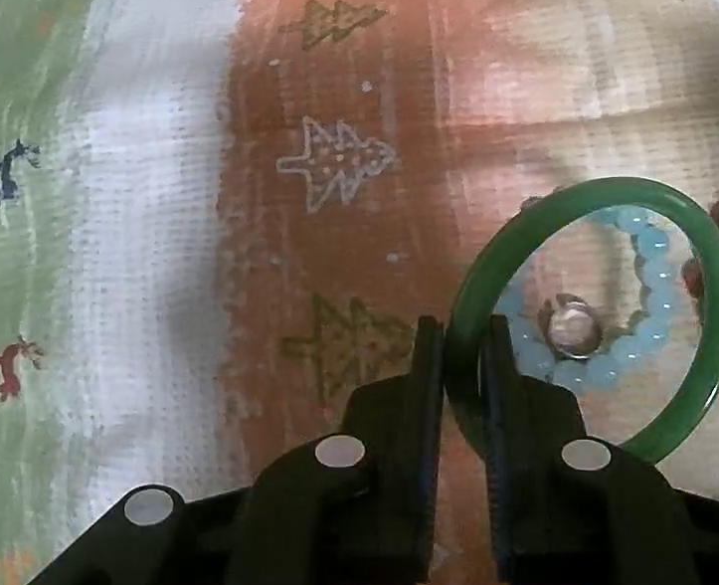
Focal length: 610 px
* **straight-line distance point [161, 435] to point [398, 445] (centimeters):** 13.3
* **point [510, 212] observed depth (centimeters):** 20.0
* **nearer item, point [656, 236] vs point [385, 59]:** point [656, 236]
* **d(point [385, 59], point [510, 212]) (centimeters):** 7.7
